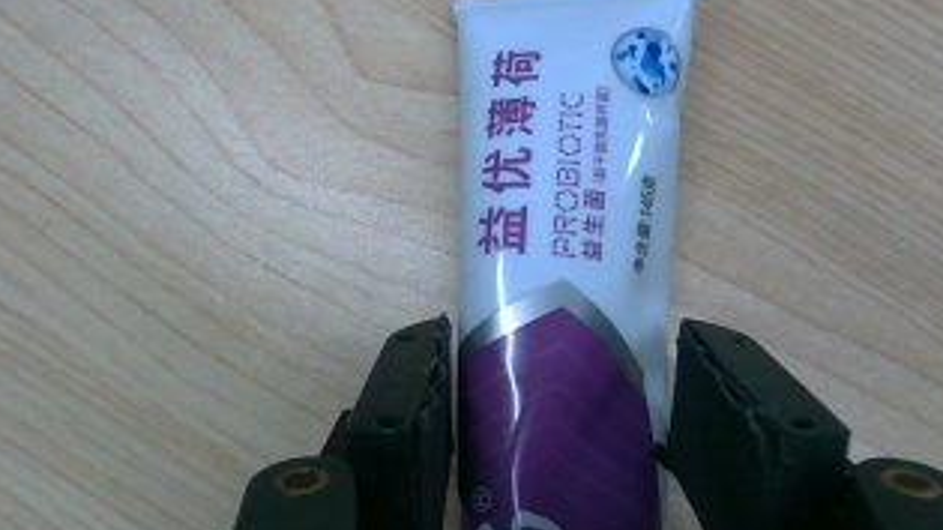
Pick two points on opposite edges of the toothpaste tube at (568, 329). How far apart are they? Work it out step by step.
Actual size ≈ 2.8 cm
Opposite edges: (462, 329), (663, 329)
Apparent size = 663 - 462 = 201 px
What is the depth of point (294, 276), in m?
0.119
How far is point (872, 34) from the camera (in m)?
0.129
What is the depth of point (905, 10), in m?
0.130
